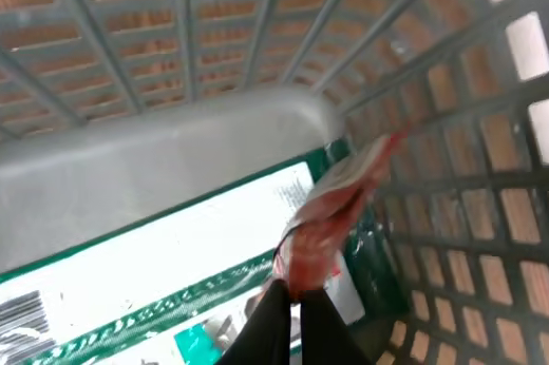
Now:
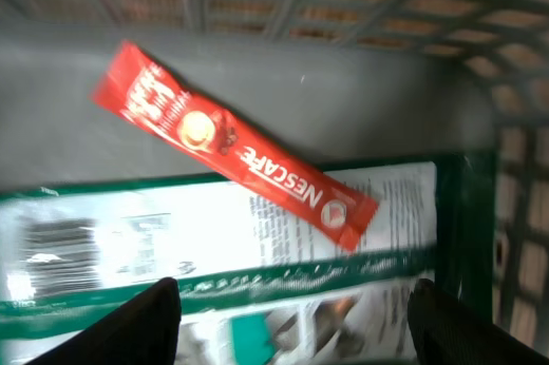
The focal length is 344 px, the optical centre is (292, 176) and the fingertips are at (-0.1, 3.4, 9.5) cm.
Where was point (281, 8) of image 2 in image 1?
[123, 93]
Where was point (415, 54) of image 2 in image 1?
[249, 89]
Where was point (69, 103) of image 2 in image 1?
out of view
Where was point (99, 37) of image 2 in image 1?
[9, 151]
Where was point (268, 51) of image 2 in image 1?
[141, 122]
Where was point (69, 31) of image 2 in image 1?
out of view
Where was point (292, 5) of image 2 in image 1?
[128, 89]
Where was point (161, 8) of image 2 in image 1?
[43, 118]
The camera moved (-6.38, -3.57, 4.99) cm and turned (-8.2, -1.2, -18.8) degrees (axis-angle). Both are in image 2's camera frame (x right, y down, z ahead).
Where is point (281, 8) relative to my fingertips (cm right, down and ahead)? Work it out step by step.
In image 1: (123, 93)
Lens distortion: small
With the camera's turn undone = (123, 93) rotated by (8.2, 1.2, 18.8) degrees = (168, -12)
Shift in x = 168 - 281 = -113 px
Pixels from centre = 168 - 292 = -124 px
Depth = (focal length · move right - pixels from centre · move ahead) / shift = (344 · (-6.38) - (-124) · 4.99) / (-113) = (-2194.72 - (-618.76)) / (-113) = -1575.96 / (-113) = 13.9 cm
Right of the camera = (x - centre x) · depth / focal length = (281 - 292) · 13.9 / 344 = -0.4 cm
Down from the camera = (y - centre y) · depth / focal length = (8 - 176) · 13.9 / 344 = -6.8 cm
Offset = (right, down, depth) - fingertips = (-0.4, -6.8, 13.9) - (-0.1, 3.4, 9.5) = (-0.3, -10.2, 4.4) cm
Between the fingers? no
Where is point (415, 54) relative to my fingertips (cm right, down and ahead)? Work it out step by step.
In image 1: (249, 89)
Lens distortion: small
With the camera's turn undone = (249, 89) rotated by (8.2, 1.2, 18.8) degrees = (294, 27)
Shift in x = 294 - 415 = -121 px
Pixels from centre = 294 - 292 = 2 px
Depth = (focal length · move right - pixels from centre · move ahead) / shift = (344 · (-6.38) - 2 · 4.99) / (-121) = (-2194.72 - 9.98) / (-121) = -2204.7 / (-121) = 18.2 cm
Right of the camera = (x - centre x) · depth / focal length = (415 - 292) · 18.2 / 344 = 6.5 cm
Down from the camera = (y - centre y) · depth / focal length = (54 - 176) · 18.2 / 344 = -6.5 cm
Offset = (right, down, depth) - fingertips = (6.5, -6.5, 18.2) - (-0.1, 3.4, 9.5) = (6.6, -9.9, 8.7) cm
Between the fingers? no
